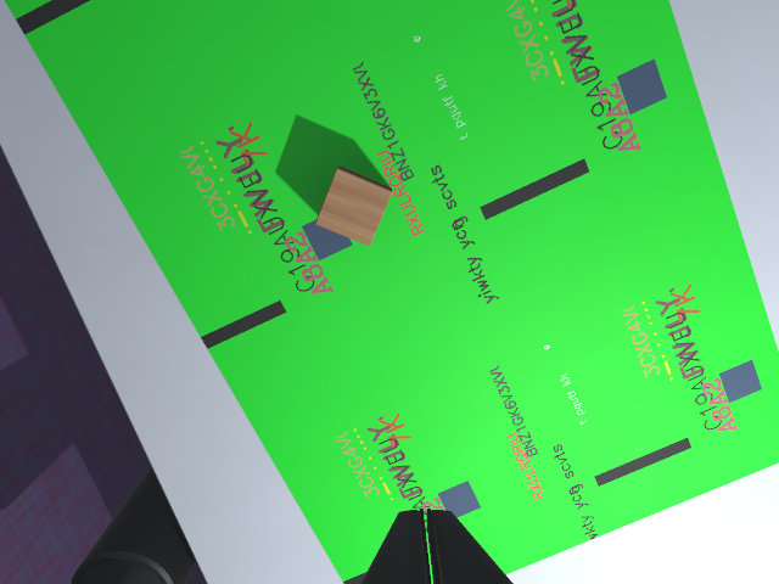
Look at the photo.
<question>How far would my fingertips travel in a straight line to get to the cube at <353, 206>?
a: 28.2cm
b: 7.7cm
c: 14.7cm</question>
<answer>a</answer>
<question>If I want the fingers aimed exactly at point <522, 157>, how do I shift them without going forward?
a: right: 9.6cm, then up: 6.9cm
b: right: 9.6cm, then down: 6.9cm
c: left: 9.6cm, then down: 6.9cm
d: left: 9.6cm, then up: 6.9cm</question>
<answer>a</answer>
<question>Robot self-check: advance 20cm in gripper direction; still short of point <314, 372>?
a: No
b: Yes</question>
<answer>b</answer>
<question>Q: lateral offset of point <536, 416> from the end effector's fingertips.
a: left: 11.9cm
b: right: 11.9cm</question>
<answer>b</answer>
<question>Before grasping point <314, 372>, should you move the gripper right?
a: Yes
b: No</question>
<answer>b</answer>
<question>What's the along-axis gap between the gripper tips and point <536, 416>?
a: 15.3cm
b: 31.5cm</question>
<answer>b</answer>
